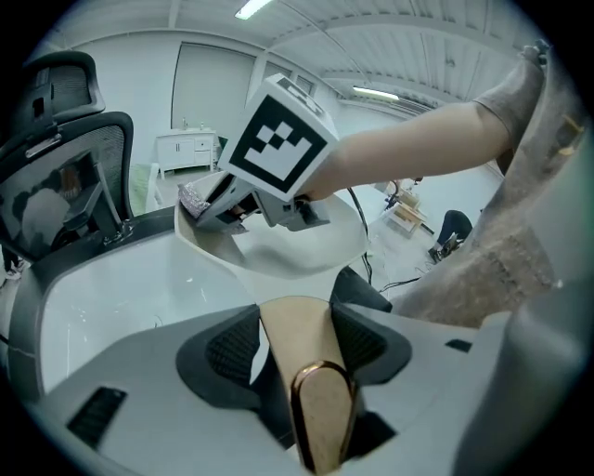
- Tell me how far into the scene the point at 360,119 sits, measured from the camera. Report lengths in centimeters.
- around 338.8 centimeters
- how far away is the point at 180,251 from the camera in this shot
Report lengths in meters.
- around 0.221 meters
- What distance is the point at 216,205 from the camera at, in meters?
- around 0.141 meters
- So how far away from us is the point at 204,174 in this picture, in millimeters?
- around 2238 millimeters
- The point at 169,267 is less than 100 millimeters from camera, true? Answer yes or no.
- no
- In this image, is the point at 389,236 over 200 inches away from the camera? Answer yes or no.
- no
